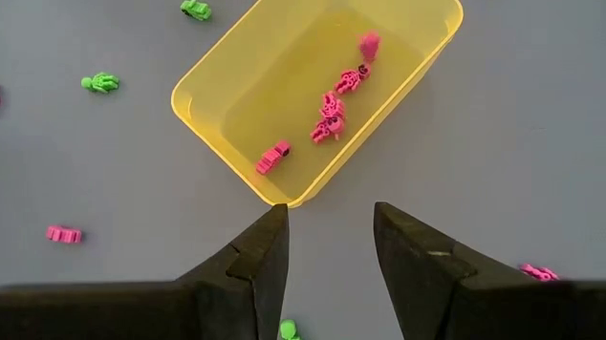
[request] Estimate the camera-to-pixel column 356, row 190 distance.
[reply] About 25.5 cm.
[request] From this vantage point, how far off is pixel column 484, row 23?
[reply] About 26.7 cm.
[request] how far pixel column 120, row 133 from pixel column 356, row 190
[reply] About 23.2 cm.
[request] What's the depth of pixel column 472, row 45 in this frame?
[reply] About 26.5 cm.
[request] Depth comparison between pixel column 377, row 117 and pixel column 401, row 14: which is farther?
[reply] Pixel column 401, row 14.
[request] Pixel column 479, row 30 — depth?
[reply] About 26.7 cm.
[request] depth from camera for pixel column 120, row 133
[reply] About 30.1 cm.
